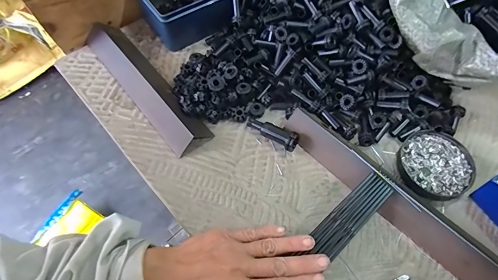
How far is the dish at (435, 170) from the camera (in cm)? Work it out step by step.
Edges: (396, 166), (475, 166)
Real span ≈ 9.2 cm
Span in pixels = 475 - 396 = 79 px
Focal length ≈ 330 px
Distance from the camera = focal length × real span / span in pixels = 330 × 9.2 / 79 = 38.4 cm
